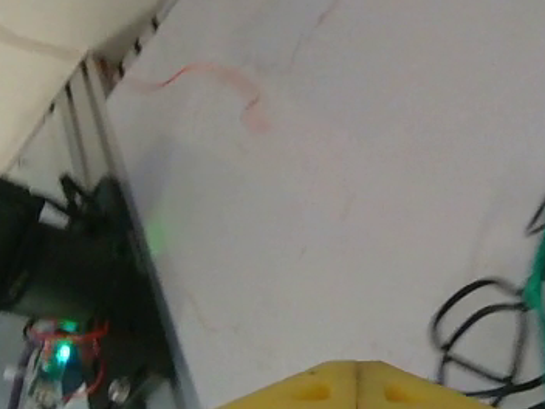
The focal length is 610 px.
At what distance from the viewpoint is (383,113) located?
311 mm

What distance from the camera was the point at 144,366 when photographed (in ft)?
1.226

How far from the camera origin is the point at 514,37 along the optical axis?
0.264 m

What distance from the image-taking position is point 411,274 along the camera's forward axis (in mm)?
263

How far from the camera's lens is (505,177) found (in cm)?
24.4

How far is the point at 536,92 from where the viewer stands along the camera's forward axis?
0.246m

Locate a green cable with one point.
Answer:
(538, 287)

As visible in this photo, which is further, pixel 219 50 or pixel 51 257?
pixel 219 50

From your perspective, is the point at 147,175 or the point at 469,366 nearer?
the point at 469,366

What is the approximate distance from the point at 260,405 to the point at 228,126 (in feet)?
1.141

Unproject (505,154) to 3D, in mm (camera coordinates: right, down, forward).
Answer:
(99, -21, 248)

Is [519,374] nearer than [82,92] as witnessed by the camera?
Yes

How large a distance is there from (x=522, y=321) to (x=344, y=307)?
8.9 cm

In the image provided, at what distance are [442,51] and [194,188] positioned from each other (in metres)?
0.195

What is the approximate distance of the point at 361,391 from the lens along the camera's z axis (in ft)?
0.261

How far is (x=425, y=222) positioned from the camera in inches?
10.53

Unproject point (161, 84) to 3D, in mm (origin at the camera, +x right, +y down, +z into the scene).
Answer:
(-90, -99, 511)

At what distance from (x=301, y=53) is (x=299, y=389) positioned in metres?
0.326
